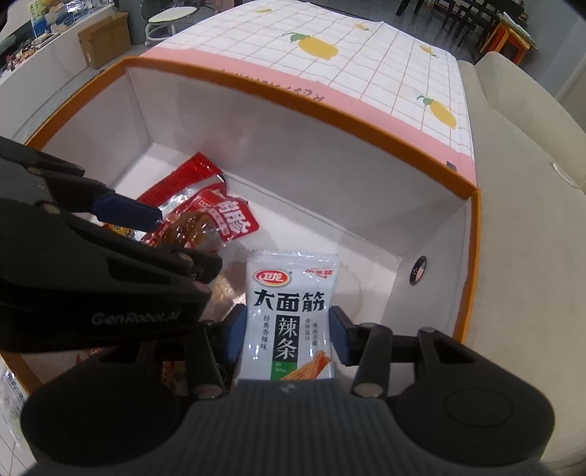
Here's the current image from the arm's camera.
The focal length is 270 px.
Query: Is the white pack at (288, 315) more than 0.24 m from where the picture was taken?
A. Yes
B. No
Result: B
Query: What is the depth value of point (247, 347)?
A. 0.232 m
B. 0.133 m
Result: B
Query: Say whether point (396, 264) sits closer to the lens than point (299, 52) does.
A. Yes
B. No
Result: A
Query: Calculate the distance from the white pack at (288, 315) to point (180, 209).
A. 0.115 m
B. 0.194 m
Result: A
Query: Point (459, 289) — depth?
A. 0.047 m
B. 0.120 m
C. 0.075 m
D. 0.193 m
Result: B
Query: Tell me the distance between point (299, 52) and point (459, 289).
A. 1.565 m
B. 0.437 m
C. 0.827 m
Result: B
Query: Tell me the distance from the camera to point (180, 209).
A. 0.193 m
B. 0.135 m
Result: A
